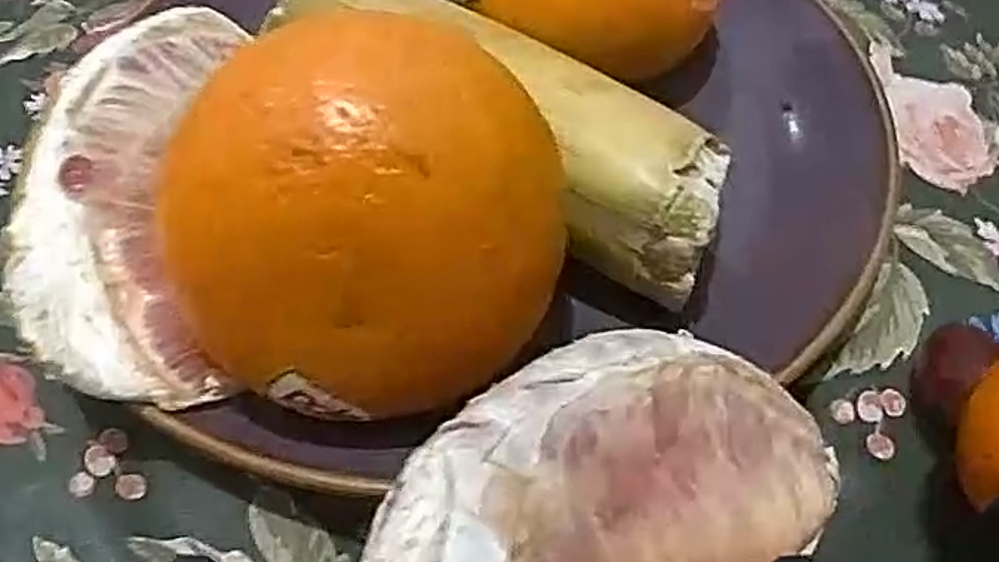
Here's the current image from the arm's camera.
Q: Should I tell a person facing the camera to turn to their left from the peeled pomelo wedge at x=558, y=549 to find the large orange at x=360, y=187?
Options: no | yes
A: no
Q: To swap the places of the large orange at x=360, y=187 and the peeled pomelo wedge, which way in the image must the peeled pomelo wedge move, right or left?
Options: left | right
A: left
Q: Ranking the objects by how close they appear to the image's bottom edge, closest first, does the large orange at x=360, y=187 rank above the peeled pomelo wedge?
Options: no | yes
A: no
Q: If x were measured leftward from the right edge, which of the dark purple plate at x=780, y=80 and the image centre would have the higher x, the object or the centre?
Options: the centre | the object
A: the centre
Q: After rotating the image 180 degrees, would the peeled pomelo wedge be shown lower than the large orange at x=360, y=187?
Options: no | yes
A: no
